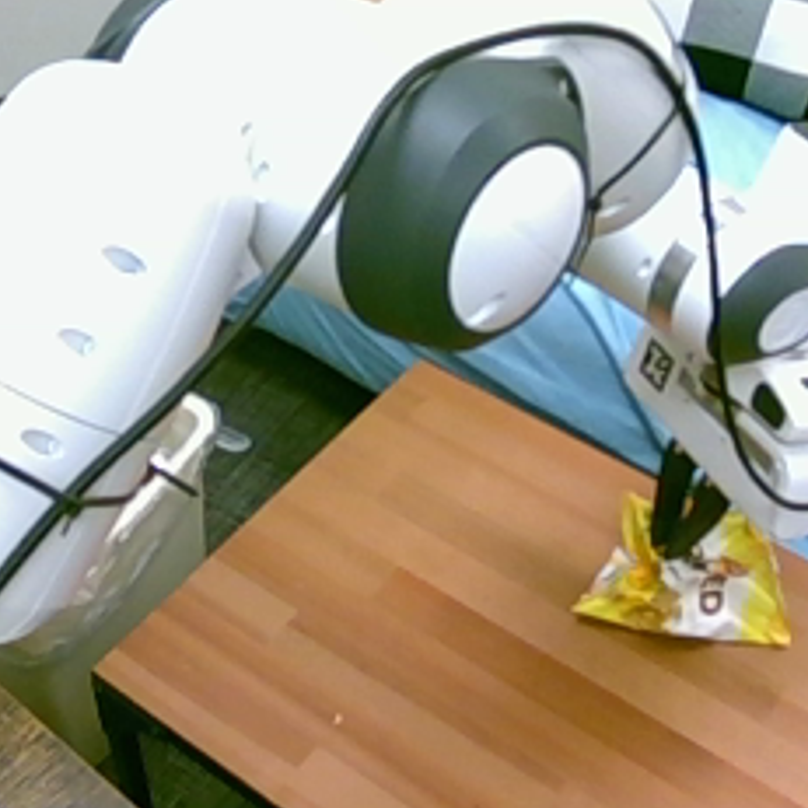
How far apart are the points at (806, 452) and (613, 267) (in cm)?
18.1
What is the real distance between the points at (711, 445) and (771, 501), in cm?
6.9
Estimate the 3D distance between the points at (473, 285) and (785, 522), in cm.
52.6
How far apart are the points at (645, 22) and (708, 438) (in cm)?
47.0
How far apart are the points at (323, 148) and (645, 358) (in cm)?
61.7
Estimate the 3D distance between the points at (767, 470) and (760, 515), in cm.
3.3
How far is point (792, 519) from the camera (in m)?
0.90
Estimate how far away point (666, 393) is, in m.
1.01
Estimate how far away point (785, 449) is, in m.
0.89
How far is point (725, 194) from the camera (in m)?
0.82
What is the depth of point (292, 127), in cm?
47.7
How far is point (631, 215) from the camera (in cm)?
63.9
